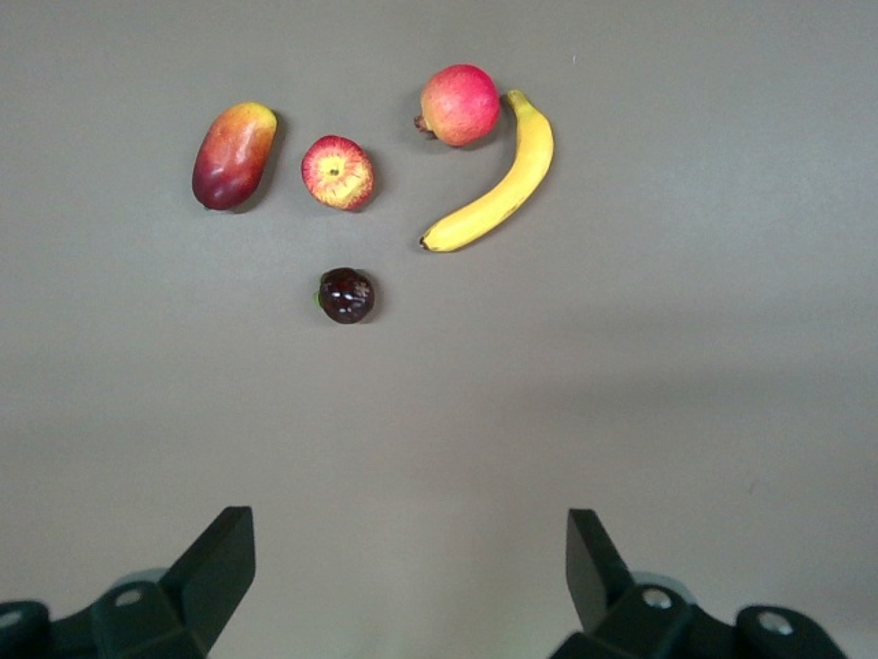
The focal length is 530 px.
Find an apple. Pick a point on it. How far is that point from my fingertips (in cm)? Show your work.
Where the fingertips would meet: at (410, 536), depth ≈ 16.4 cm
Apple: at (336, 168), depth ≈ 53.2 cm
Ahead = object depth − fingertip depth = 53.2 − 16.4 = 36.8 cm
Right of the fingertips ≈ -9.7 cm
Down from the fingertips ≈ -23.0 cm
Total distance = √(ahead² + right² + down²) = √(36.8² + (-9.7)² + (-23.0)²) = 44.5 cm
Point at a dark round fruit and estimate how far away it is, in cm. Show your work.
Pixel: (346, 295)
Edges: (317, 295), (373, 295)
Size in pixels = 373 − 317 = 56 px
True size ≈ 5.9 cm
Distance = focal length × true size / size in pixels = 530 × 5.9 / 56 = 55.8 cm
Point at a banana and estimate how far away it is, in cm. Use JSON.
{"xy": [461, 227], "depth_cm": 55.9}
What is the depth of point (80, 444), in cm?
64.5
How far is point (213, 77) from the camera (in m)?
0.582
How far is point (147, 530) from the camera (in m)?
0.658
